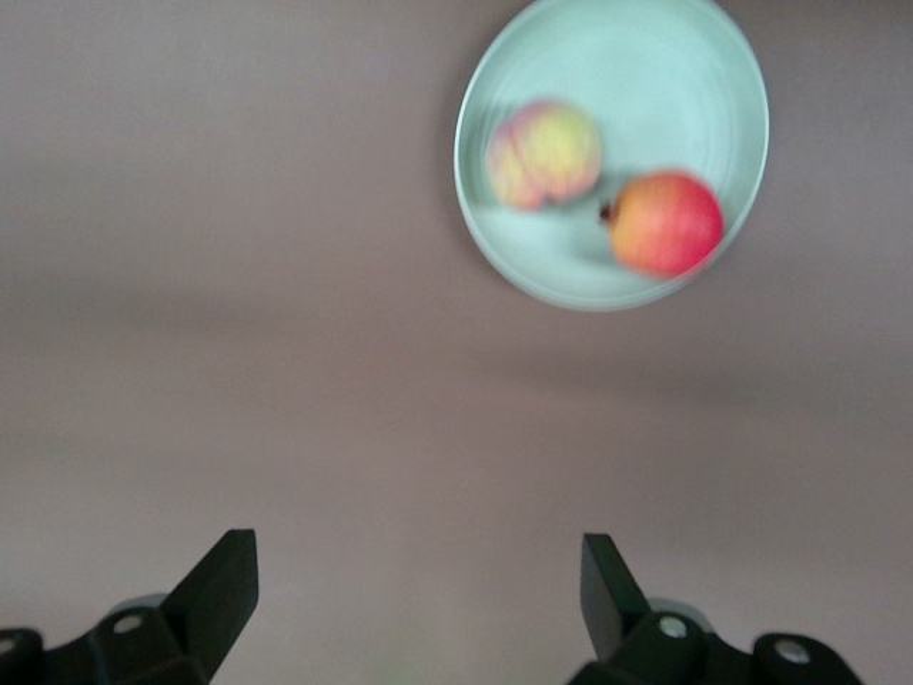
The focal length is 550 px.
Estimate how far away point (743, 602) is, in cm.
54.5
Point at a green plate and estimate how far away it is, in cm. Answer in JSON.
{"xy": [642, 70], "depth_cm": 40.2}
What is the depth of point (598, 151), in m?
0.38
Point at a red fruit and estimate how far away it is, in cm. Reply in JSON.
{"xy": [664, 224], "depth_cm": 36.6}
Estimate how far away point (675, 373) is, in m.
0.47
